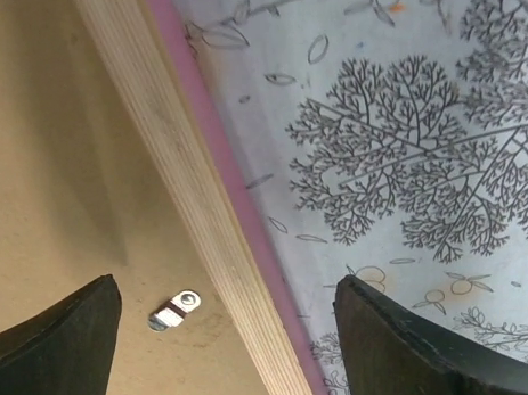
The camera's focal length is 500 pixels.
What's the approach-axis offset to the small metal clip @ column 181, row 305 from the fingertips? 0.009 metres
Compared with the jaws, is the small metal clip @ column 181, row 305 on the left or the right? left
